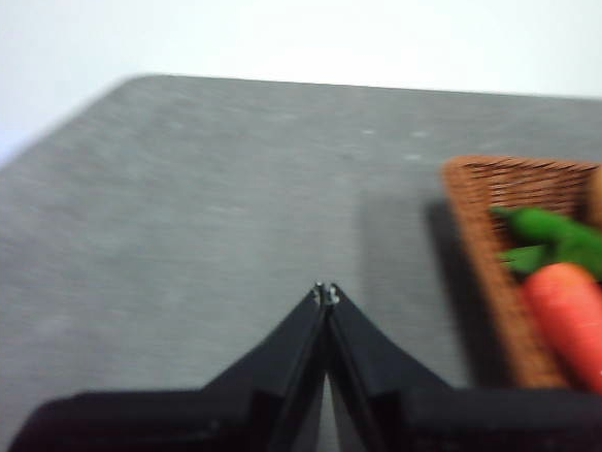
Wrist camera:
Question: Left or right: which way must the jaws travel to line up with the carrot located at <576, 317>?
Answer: Right

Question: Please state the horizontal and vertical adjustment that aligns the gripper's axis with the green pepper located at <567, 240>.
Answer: Right: 16.9 centimetres and down: 6.9 centimetres

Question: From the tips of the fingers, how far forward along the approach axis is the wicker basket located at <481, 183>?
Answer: 25.5 centimetres

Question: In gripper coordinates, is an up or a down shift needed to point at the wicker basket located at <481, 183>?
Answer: Down

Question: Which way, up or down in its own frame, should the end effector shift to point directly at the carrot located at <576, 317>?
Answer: Down

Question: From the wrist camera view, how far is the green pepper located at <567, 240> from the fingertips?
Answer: 26.9 centimetres

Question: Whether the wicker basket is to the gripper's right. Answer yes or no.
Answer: Yes

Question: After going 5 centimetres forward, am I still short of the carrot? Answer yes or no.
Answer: Yes

